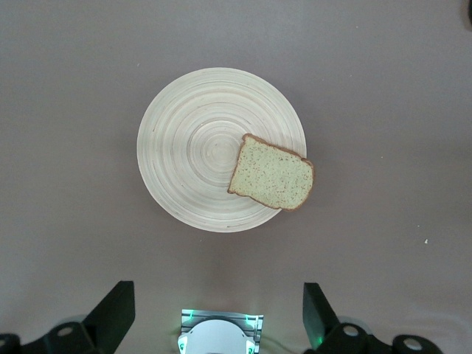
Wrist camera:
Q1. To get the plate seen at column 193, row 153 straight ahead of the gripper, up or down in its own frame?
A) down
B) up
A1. B

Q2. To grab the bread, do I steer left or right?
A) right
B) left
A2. A

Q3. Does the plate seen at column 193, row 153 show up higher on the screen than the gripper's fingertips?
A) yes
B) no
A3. A

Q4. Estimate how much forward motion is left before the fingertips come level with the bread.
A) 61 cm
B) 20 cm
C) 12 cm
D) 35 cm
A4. D

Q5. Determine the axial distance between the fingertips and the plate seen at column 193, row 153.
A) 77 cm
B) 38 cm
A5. B

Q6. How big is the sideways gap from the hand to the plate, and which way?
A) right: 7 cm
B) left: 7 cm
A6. B

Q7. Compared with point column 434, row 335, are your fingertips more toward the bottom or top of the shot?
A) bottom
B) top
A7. B

